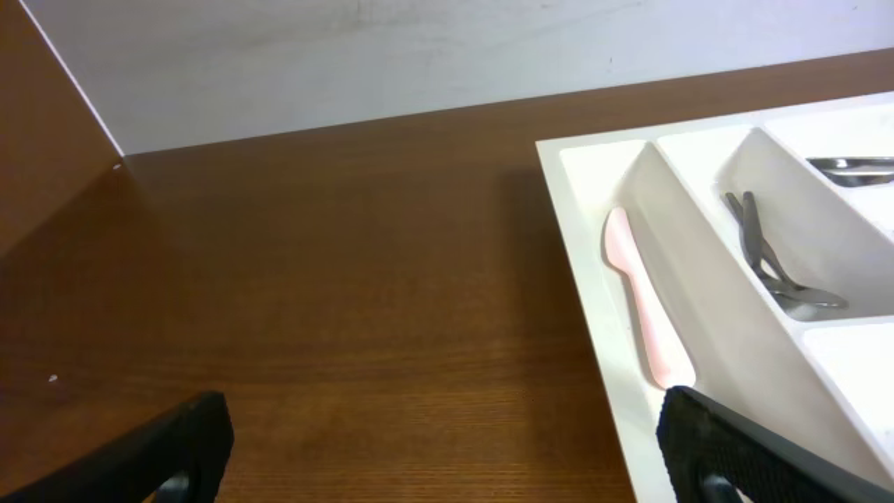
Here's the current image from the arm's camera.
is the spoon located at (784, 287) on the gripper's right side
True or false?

true

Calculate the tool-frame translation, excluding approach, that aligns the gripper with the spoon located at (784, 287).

right by 217 mm, then down by 76 mm

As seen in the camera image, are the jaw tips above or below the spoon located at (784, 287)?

below

